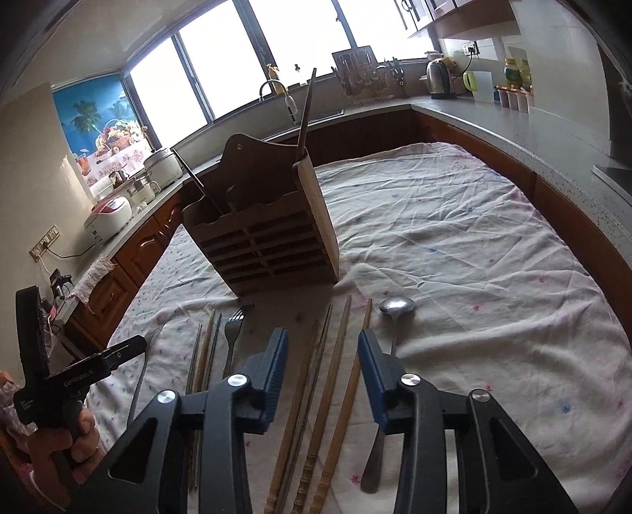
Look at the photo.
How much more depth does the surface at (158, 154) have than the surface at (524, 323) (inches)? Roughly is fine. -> 48 in
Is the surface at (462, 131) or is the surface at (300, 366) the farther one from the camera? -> The surface at (462, 131)
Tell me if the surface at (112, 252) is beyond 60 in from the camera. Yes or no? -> No
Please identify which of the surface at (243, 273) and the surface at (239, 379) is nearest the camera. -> The surface at (239, 379)
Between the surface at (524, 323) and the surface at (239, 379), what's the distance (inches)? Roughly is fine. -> 9 in
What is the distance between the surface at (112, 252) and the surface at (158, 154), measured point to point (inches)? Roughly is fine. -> 40 in
